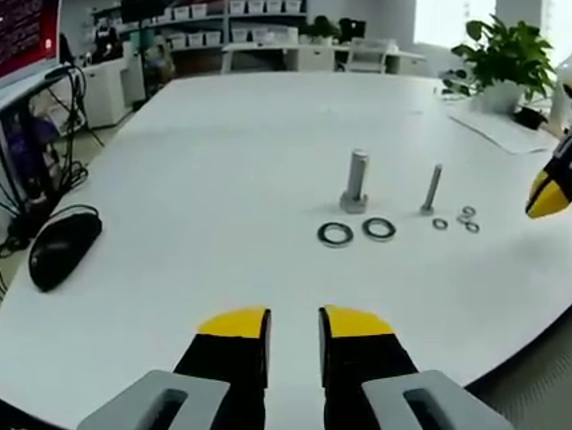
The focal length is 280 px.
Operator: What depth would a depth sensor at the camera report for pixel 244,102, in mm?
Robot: approximately 677 mm
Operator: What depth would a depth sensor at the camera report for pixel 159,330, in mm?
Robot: approximately 192 mm
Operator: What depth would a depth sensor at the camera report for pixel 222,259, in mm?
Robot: approximately 255 mm
